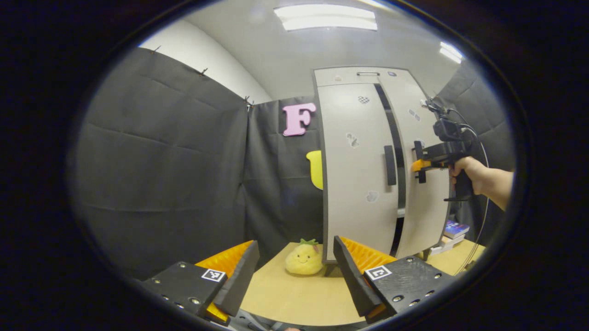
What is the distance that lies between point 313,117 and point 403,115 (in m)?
0.854

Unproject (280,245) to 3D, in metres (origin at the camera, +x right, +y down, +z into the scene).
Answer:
(-0.109, 0.757, 1.097)

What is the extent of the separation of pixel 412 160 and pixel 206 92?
1281mm

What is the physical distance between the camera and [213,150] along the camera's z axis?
0.888 m

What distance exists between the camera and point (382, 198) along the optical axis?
0.441m

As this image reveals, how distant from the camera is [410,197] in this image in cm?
37.9

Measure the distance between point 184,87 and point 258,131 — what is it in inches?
30.37

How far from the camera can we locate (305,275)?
1.767 ft

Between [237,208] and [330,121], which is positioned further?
[237,208]

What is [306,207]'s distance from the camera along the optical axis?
1.094 m

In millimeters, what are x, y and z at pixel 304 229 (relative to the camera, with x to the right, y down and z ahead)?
(85, 556, 1082)

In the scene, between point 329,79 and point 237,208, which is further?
point 237,208

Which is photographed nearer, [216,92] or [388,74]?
[388,74]

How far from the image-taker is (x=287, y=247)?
0.910 meters

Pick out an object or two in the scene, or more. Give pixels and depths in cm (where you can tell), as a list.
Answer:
- cable (487, 161)
- wooden table (294, 299)
- beige double-door shoe cabinet (354, 92): 51.7 cm
- yellow plush pineapple (303, 258): 54.5 cm

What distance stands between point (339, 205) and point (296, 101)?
3.901 feet

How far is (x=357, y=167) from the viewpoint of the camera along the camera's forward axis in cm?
48.7

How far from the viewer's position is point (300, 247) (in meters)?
0.600
